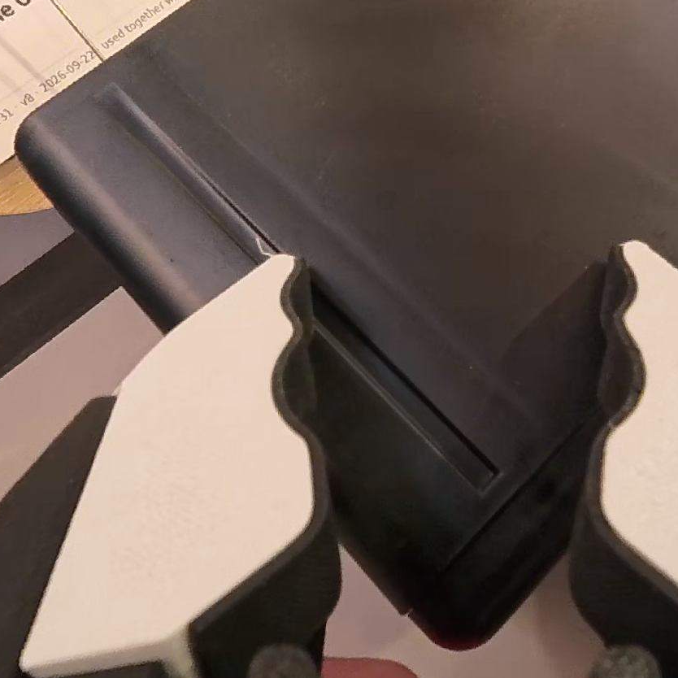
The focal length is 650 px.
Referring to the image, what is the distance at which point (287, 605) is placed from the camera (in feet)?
0.242

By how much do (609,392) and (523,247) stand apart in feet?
0.156

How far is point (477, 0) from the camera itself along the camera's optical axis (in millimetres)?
161

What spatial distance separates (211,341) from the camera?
0.105 metres

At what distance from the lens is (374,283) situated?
0.143m

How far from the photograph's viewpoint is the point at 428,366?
0.135 m

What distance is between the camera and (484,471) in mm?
127

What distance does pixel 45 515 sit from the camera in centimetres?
8.1

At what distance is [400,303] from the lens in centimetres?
14.0

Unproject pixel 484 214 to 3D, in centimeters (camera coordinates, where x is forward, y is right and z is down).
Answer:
(14.3, 3.4, -2.8)

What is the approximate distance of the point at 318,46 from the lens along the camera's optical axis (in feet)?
0.541

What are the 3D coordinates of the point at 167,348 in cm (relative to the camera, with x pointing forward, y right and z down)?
(10.5, -2.4, 0.1)

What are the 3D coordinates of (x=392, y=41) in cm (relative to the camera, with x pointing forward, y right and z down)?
(16.1, 1.5, -7.5)
